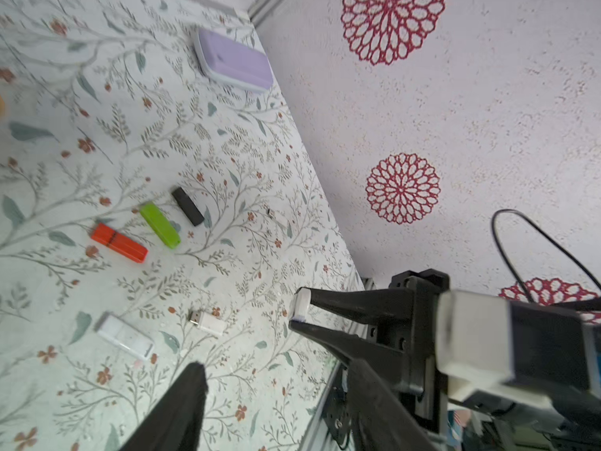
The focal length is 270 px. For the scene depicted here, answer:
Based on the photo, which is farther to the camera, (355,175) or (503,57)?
(355,175)

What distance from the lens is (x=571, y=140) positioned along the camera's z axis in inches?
21.34

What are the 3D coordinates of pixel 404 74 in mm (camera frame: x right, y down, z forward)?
(233, -321, 617)

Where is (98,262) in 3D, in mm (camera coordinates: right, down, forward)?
(-202, 35, 253)

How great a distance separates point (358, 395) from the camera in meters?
0.08

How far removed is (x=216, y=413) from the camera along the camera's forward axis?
12.07 inches

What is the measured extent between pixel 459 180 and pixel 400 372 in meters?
0.59

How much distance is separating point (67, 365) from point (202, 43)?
46.8 centimetres

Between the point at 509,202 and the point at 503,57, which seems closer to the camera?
the point at 503,57

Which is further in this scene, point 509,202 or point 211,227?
point 509,202

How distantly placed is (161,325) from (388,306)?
239 millimetres

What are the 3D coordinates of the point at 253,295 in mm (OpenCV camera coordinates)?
(-74, 100, 402)

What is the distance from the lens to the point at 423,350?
0.18m

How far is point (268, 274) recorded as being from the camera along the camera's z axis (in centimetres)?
44.0

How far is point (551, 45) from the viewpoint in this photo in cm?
51.1

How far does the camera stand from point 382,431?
0.221 ft

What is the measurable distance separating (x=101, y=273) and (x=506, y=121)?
2.413 feet

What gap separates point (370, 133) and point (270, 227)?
386 millimetres

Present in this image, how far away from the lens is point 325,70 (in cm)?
68.5

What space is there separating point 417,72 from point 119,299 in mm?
682

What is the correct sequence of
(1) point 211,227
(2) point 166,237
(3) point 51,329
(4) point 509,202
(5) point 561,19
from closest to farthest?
(3) point 51,329 < (2) point 166,237 < (1) point 211,227 < (5) point 561,19 < (4) point 509,202

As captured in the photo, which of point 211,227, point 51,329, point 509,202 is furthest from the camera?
point 509,202

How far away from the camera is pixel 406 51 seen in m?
0.60
